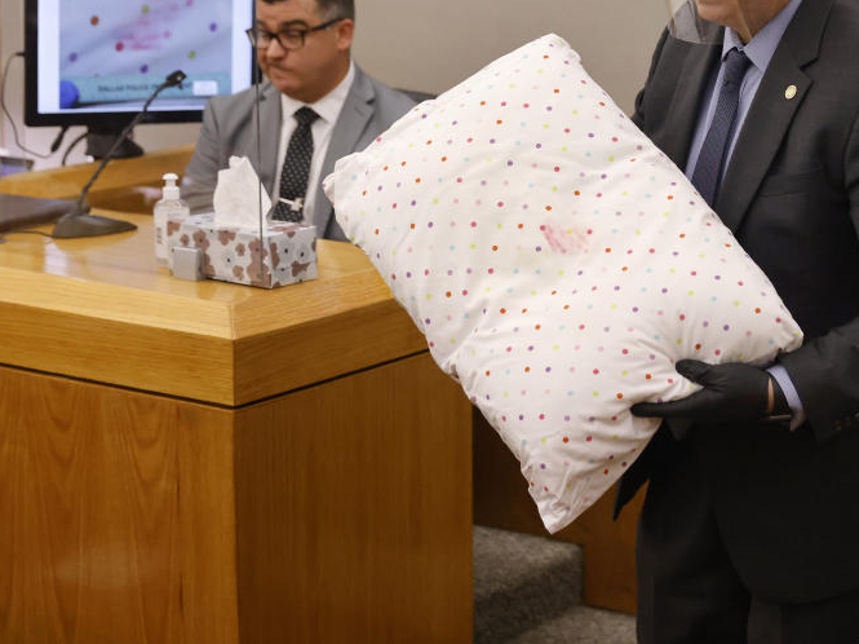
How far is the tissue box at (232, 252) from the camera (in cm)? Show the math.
Edges: (168, 246), (317, 260)
Actual size across the view ≈ 21.3 cm
Size in pixels = √((317 − 168)² + (260 − 246)²) = 150 px
Focal length ≈ 1390 px
Distance = focal length × actual size / size in pixels = 1390 × 21.3 / 150 = 197.4 cm
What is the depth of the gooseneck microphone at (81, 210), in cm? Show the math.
Edges: (183, 71), (66, 239)
Actual size across the view ≈ 33.3 cm
Size in pixels = √((183 − 66)² + (239 − 71)²) = 205 px
Distance = focal length × actual size / size in pixels = 1390 × 33.3 / 205 = 225.8 cm
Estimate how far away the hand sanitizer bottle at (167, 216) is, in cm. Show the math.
Edges: (177, 178), (154, 255)
Actual size across the view ≈ 11.9 cm
Size in pixels = √((177 − 154)² + (255 − 178)²) = 80 px
Distance = focal length × actual size / size in pixels = 1390 × 11.9 / 80 = 206.8 cm
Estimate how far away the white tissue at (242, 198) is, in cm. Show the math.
Edges: (244, 156), (245, 230)
Actual size across the view ≈ 10.5 cm
Size in pixels = √((245 − 244)² + (230 − 156)²) = 74 px
Distance = focal length × actual size / size in pixels = 1390 × 10.5 / 74 = 197.2 cm
